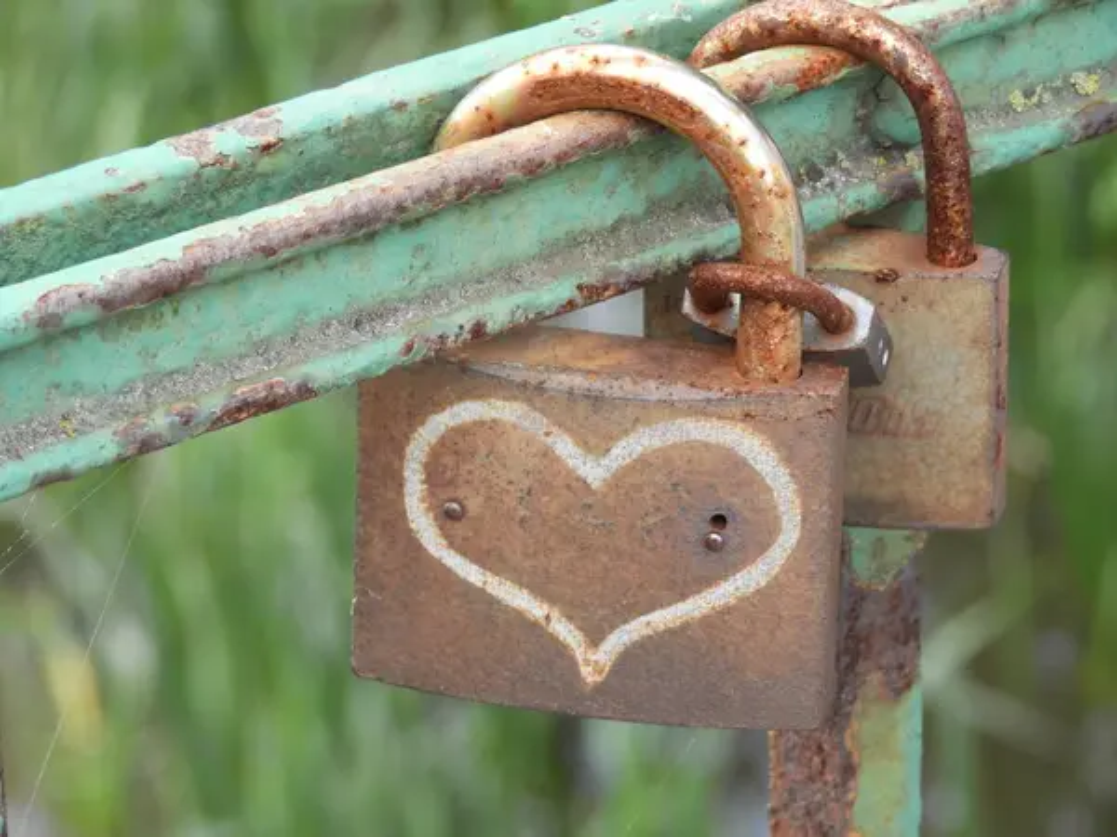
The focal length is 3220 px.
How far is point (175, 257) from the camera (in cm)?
28.4
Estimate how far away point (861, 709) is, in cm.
37.7
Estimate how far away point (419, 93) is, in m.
0.319
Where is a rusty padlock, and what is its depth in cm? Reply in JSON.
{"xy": [611, 475], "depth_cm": 33.7}
